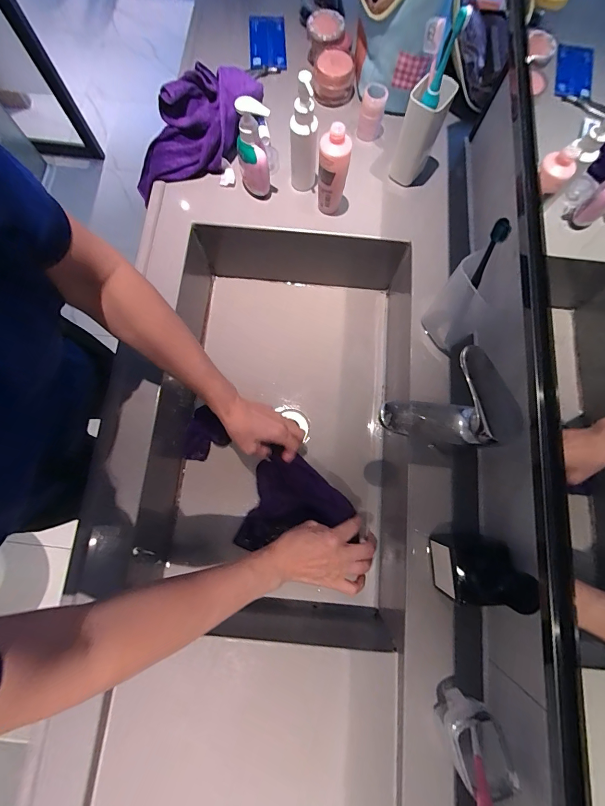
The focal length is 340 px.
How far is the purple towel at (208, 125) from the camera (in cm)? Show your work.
Edges: (211, 70), (145, 205)
True span ~ 24.5 cm
Apparent span = sqrt((211 - 145)**2 + (205 - 70)**2) = 150 px
Distance = focal length * true span / apparent span = 340 * 24.5 / 150 = 55.5 cm
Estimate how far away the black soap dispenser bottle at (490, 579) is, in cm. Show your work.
Edges: (430, 561), (537, 581)
True span ~ 12.3 cm
Apparent span = sqrt((537 - 430)**2 + (581 - 561)**2) = 109 px
Distance = focal length * true span / apparent span = 340 * 12.3 / 109 = 38.4 cm
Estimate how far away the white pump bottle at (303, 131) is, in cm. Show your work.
Edges: (304, 70), (303, 192)
True span ~ 18.1 cm
Apparent span = sqrt((304 - 303)**2 + (192 - 70)**2) = 122 px
Distance = focal length * true span / apparent span = 340 * 18.1 / 122 = 50.4 cm
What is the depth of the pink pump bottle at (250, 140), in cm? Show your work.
Edges: (251, 97), (253, 196)
True span ~ 14.9 cm
Apparent span = sqrt((253 - 251)**2 + (196 - 97)**2) = 99 px
Distance = focal length * true span / apparent span = 340 * 14.9 / 99 = 51.2 cm
